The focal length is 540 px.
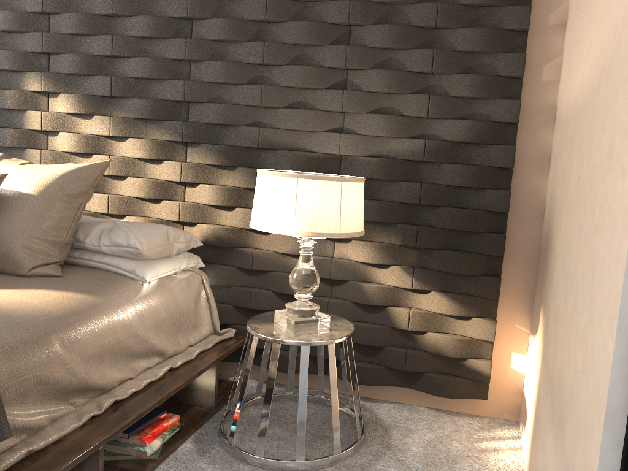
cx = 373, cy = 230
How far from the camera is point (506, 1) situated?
2.34 meters

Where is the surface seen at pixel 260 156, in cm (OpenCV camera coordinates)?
(-55, -36, 264)

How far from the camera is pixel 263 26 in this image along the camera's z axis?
2.58 metres

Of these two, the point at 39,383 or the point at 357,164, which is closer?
the point at 39,383

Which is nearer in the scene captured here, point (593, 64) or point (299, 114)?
point (593, 64)

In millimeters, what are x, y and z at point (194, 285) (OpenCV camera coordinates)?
(-837, 259, 2526)

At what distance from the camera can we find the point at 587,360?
49.8 inches

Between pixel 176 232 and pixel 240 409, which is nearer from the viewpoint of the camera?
pixel 240 409

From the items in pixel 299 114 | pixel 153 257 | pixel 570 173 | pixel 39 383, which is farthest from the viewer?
pixel 299 114

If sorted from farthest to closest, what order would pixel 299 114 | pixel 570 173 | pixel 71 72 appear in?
1. pixel 71 72
2. pixel 299 114
3. pixel 570 173

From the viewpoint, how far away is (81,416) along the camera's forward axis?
1718mm

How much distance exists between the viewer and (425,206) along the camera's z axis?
99.2 inches

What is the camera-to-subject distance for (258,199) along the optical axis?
81.1 inches

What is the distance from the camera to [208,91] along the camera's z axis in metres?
2.64

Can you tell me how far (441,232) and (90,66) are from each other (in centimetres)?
195

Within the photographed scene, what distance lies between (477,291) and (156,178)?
1.69 m

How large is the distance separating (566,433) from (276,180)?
1262 millimetres

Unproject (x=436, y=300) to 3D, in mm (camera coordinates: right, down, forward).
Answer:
(297, 328, 2523)

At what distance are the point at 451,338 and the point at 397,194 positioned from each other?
0.72m

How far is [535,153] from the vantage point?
2452mm

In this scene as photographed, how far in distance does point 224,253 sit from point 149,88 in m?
0.91

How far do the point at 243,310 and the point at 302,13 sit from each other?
1477 millimetres

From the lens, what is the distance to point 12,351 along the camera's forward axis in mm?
1542
